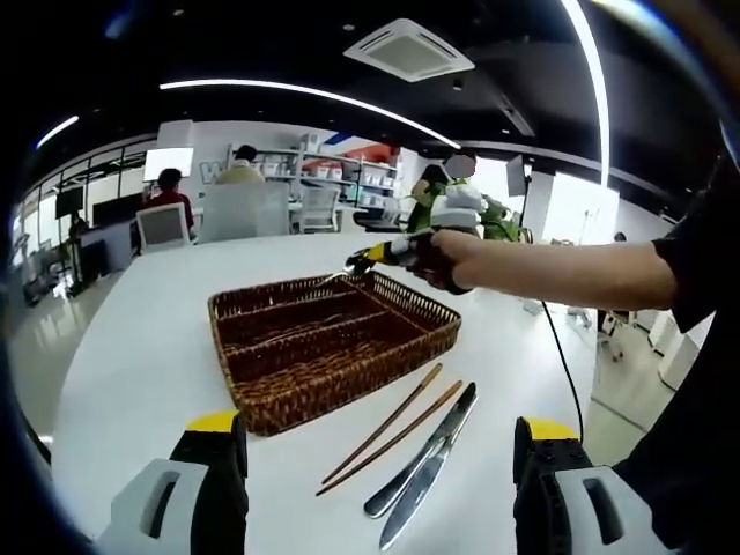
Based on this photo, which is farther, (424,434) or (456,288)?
(456,288)

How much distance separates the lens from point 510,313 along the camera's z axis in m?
0.56

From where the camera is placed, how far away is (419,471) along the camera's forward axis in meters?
0.18

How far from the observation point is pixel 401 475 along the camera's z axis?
178mm

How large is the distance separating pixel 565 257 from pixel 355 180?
4.59 meters

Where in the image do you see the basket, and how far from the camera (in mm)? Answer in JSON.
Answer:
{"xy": [327, 346], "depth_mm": 312}

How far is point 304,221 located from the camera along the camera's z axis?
2.62 metres

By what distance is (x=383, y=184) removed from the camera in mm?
4884

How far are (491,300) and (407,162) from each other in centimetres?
546.2

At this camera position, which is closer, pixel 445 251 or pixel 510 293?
pixel 510 293

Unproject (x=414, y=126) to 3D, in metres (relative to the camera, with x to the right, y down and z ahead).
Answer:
(0.556, -3.095, 3.560)

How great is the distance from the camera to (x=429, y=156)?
5158 millimetres

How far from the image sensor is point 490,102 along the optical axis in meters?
2.52

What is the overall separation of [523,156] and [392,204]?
11.170 feet

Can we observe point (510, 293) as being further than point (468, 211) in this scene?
No

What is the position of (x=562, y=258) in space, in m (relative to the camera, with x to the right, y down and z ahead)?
(0.187, -0.043, 0.203)

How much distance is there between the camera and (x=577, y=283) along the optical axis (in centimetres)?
19.2

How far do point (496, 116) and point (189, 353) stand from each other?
4.61 metres
